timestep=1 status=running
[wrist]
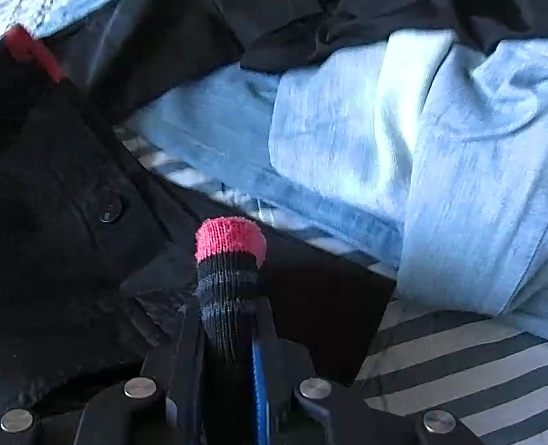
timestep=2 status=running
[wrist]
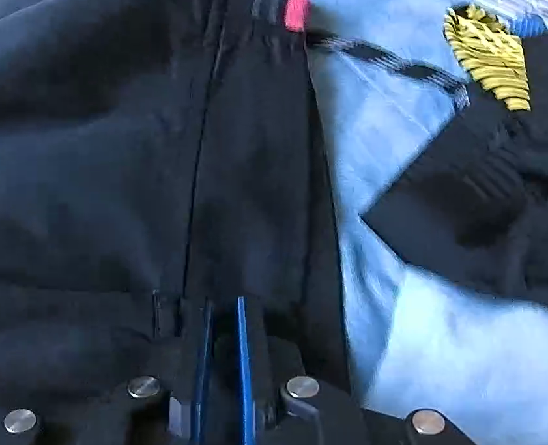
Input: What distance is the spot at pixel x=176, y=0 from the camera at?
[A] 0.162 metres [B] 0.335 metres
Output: [A]
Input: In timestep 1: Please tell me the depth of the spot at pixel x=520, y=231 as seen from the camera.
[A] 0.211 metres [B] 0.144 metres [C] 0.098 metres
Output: [B]
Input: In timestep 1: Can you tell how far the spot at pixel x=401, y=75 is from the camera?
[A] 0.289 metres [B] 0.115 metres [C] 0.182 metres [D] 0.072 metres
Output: [C]
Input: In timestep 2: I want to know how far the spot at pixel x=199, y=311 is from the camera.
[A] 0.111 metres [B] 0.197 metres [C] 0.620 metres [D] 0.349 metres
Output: [A]
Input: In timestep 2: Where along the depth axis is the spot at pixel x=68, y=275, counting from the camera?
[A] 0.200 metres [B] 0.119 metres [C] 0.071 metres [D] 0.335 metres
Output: [B]
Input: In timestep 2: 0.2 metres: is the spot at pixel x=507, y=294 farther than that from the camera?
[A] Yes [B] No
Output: [B]
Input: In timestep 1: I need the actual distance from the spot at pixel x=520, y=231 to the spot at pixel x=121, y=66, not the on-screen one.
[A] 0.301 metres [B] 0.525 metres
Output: [A]
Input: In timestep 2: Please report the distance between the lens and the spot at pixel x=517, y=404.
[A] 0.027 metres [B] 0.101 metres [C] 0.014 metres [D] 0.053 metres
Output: [B]
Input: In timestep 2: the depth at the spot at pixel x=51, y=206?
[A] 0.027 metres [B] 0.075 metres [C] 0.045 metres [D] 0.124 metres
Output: [D]
